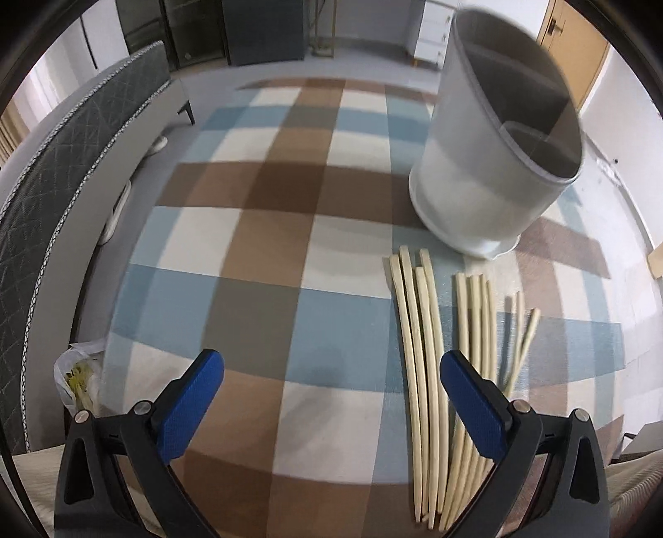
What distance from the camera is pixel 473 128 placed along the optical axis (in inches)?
4.04

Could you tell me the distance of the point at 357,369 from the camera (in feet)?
0.479

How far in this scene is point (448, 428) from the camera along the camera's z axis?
0.129m

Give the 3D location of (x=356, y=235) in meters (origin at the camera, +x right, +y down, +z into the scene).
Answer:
(0.019, -0.034, 0.183)

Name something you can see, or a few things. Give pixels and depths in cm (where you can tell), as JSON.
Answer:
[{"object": "dark quilted bed", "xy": [45, 174]}, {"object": "plastic bag", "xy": [78, 372]}, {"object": "checked cloth", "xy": [257, 231], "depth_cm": 18.2}, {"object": "grey-white utensil holder", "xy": [489, 165], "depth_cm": 10.8}]

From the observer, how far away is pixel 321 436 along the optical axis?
12.9 cm

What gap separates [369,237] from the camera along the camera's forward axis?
0.183m

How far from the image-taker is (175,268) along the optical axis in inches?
6.63

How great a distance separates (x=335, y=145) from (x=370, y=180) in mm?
58

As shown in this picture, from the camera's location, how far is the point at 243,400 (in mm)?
135

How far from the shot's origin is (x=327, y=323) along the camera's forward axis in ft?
0.516

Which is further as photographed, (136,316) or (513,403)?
(136,316)

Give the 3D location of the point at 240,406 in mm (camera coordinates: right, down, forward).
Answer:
(-54, 74, 134)

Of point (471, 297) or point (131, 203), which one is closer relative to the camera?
point (471, 297)

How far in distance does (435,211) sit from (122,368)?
0.261m

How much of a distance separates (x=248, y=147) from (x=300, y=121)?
7.0 cm

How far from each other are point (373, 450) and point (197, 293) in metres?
0.154

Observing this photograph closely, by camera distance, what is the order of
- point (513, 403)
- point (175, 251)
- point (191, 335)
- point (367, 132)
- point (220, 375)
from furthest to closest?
point (367, 132), point (175, 251), point (191, 335), point (220, 375), point (513, 403)
